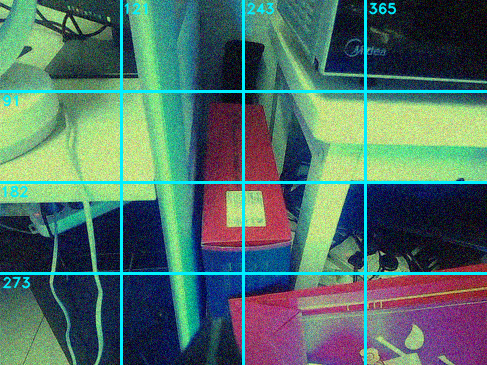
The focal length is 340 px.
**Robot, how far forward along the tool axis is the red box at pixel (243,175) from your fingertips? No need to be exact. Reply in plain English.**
Close to 40 centimeters.

